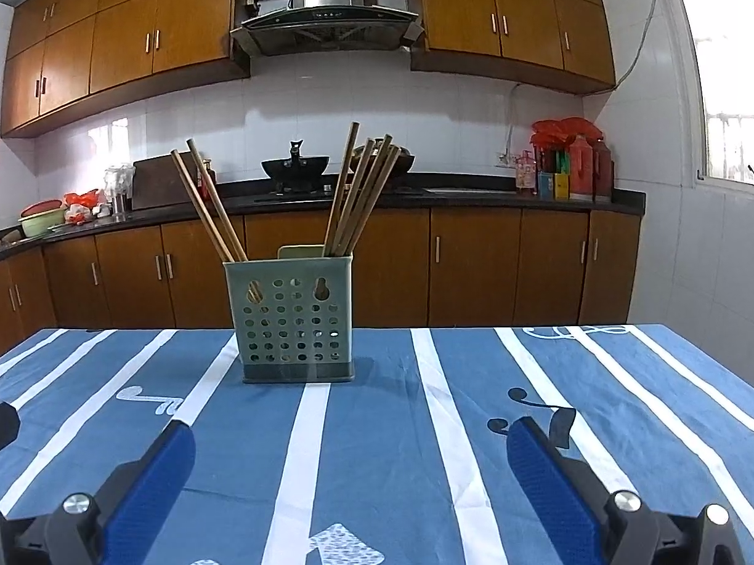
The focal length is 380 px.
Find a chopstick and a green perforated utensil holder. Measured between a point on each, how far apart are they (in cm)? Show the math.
Chopstick: at (328, 246), depth: about 36.9 cm
Green perforated utensil holder: at (290, 304), depth: about 39.3 cm
Gap in the image plane: about 7.0 cm
Depth gap = 39.3 - 36.9 = 2.4 cm
Distance = sqrt(gap in the image plane^2 + depth gap^2) = sqrt(7.0^2 + 2.4^2) = 7.4 cm
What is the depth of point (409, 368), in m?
0.46
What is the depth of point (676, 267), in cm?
128.5
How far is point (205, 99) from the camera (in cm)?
176.2
